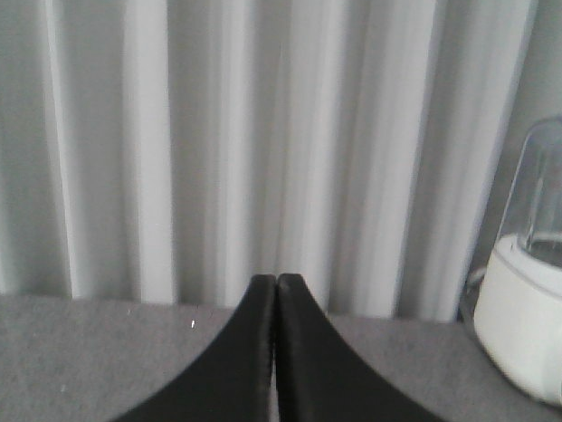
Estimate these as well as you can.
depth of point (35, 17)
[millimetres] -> 626
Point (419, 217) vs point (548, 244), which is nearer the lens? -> point (548, 244)
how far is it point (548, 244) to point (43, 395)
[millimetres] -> 689
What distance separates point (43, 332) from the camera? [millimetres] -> 684
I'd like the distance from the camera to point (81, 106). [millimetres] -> 662
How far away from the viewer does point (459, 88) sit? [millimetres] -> 655
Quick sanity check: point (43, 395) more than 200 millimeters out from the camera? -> yep
